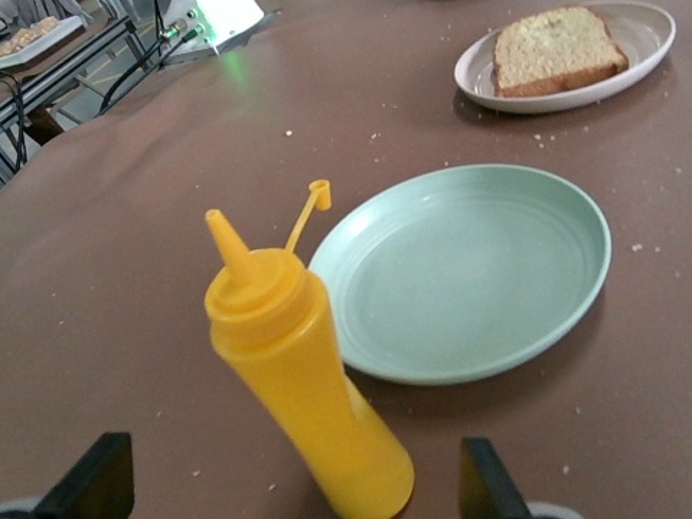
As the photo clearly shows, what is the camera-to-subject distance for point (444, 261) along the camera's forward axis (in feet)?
1.281

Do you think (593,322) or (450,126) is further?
(450,126)

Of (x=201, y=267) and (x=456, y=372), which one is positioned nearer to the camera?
(x=456, y=372)

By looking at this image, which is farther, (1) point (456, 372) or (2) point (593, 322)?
(2) point (593, 322)

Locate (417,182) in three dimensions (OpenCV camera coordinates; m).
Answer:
(0.056, -0.061, 0.438)

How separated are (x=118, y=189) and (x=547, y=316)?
0.570 m

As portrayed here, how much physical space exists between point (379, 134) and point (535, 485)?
0.396 metres

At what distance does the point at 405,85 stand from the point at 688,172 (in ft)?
1.117

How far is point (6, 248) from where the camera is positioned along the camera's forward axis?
2.243ft

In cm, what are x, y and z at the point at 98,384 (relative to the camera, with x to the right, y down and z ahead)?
(-19.1, 9.6, 42.8)

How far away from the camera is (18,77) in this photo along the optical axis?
1.660 meters

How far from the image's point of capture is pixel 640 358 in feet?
0.960

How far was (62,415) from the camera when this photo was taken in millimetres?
413

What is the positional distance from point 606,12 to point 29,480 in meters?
0.655

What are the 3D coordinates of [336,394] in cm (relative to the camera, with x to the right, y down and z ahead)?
(-0.4, 5.1, 21.4)

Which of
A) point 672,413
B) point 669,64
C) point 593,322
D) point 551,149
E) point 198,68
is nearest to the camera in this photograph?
point 672,413

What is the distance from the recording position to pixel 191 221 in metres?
0.573

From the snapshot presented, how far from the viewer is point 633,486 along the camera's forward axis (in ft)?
0.817

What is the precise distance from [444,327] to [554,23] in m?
0.395

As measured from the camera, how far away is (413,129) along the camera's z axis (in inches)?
22.19

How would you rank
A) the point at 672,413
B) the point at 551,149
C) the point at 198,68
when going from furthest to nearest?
the point at 198,68
the point at 551,149
the point at 672,413

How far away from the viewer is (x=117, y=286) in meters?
0.528

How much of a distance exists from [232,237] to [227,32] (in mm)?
986
